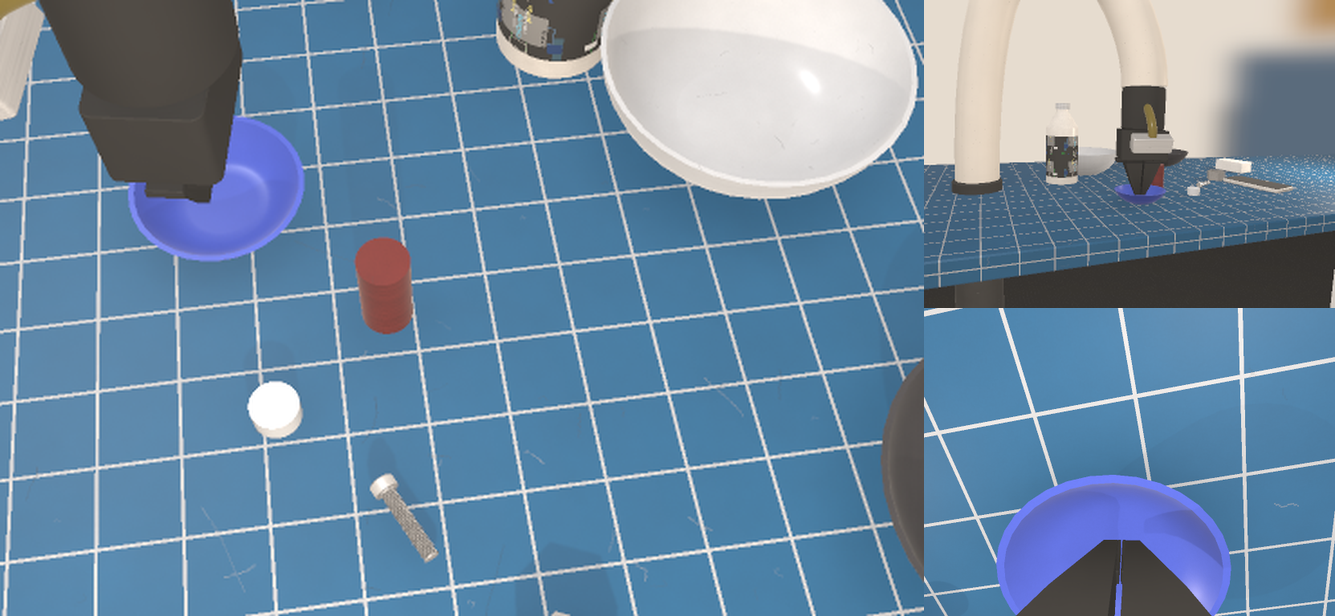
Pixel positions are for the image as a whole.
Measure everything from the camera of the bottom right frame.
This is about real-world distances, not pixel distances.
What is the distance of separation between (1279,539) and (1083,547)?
9.2cm

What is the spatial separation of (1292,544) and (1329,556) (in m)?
0.021

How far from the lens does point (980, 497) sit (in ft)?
0.366

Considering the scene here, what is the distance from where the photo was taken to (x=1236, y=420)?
9.9 centimetres

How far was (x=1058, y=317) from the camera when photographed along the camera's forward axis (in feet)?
0.285

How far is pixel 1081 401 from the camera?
9.7 centimetres

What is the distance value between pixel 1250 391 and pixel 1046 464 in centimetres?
8.6

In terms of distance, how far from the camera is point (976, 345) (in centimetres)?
9.0

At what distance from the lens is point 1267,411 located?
0.098 meters

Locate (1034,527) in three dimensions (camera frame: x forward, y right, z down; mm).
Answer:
(102, -38, 27)

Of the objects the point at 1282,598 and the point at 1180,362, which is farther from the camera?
the point at 1282,598

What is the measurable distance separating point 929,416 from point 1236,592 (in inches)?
6.38

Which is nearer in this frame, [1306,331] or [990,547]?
[1306,331]

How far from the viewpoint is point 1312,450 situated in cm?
10.3

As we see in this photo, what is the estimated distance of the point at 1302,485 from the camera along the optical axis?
0.109 m

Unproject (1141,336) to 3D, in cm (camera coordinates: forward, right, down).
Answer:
(8.9, 0.4, -4.4)
